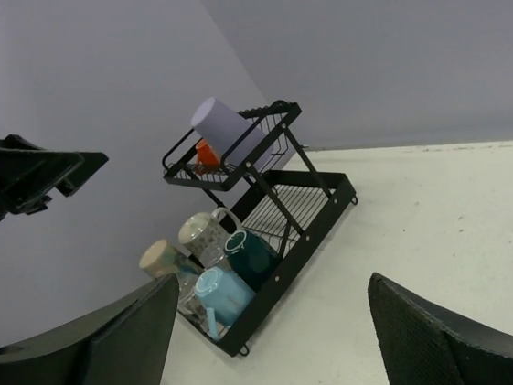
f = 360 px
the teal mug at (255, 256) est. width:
3.8 inches
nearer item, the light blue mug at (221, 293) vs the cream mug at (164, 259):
the light blue mug
